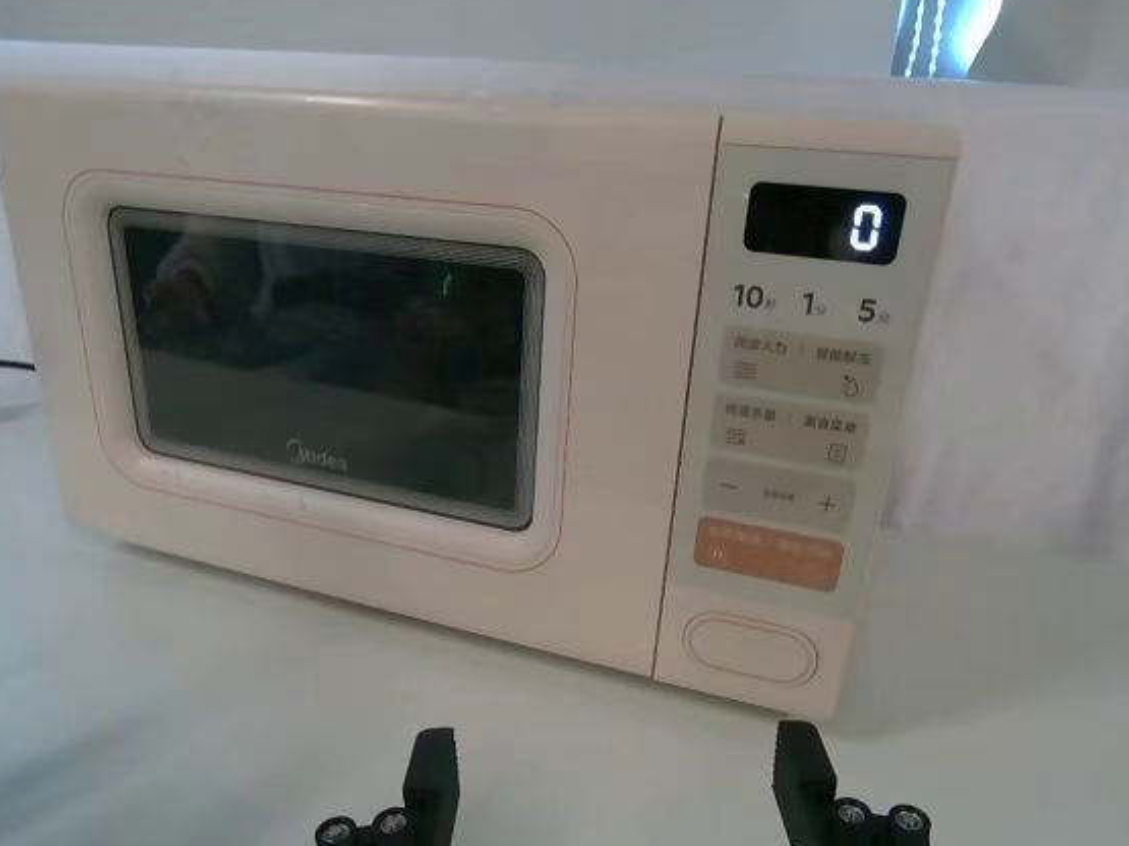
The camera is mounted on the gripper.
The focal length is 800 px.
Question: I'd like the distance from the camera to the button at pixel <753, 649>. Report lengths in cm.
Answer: 34.6

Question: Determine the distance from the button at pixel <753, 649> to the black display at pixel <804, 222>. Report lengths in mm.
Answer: 176

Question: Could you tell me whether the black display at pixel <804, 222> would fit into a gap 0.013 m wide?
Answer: No.

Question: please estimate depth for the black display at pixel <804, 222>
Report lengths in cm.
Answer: 28.2

